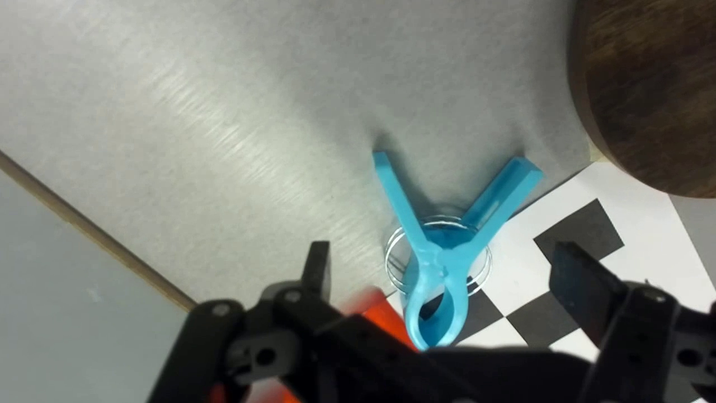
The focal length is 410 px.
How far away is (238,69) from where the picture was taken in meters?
0.180

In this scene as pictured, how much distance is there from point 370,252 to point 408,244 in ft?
0.070

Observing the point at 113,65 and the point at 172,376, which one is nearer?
the point at 172,376

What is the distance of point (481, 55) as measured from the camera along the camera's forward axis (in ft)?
0.602

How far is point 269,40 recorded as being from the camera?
175 millimetres

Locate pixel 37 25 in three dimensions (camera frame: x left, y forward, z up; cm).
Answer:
(13.0, 16.6, 7.1)

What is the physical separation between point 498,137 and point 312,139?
0.091 meters

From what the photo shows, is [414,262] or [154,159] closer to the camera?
[154,159]

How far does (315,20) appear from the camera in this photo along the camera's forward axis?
0.173 m

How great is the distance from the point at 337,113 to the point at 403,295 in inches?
4.43

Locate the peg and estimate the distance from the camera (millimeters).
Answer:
(442, 259), 210 millimeters

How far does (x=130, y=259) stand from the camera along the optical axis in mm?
220

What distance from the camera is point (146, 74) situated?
178 millimetres

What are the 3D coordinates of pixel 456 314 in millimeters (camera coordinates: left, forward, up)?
(-52, 222, -61)

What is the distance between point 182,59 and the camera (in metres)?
0.176

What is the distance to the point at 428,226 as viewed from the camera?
0.217m

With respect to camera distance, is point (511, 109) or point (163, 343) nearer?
point (511, 109)

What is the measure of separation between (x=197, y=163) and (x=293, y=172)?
46mm
